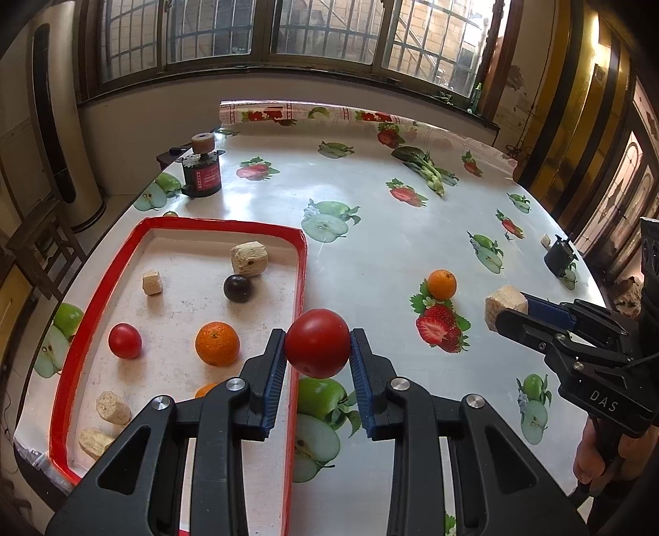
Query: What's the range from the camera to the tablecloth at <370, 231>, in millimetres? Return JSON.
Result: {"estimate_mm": 333}
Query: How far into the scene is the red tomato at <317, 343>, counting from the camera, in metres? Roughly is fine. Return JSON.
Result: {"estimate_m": 0.11}
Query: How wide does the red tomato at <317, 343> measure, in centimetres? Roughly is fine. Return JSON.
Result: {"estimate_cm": 3}
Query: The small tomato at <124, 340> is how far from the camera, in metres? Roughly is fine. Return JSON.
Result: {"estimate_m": 0.16}
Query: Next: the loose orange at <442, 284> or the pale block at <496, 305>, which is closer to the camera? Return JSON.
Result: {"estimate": "pale block"}
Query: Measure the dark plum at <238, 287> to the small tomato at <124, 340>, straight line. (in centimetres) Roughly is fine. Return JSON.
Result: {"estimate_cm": 12}
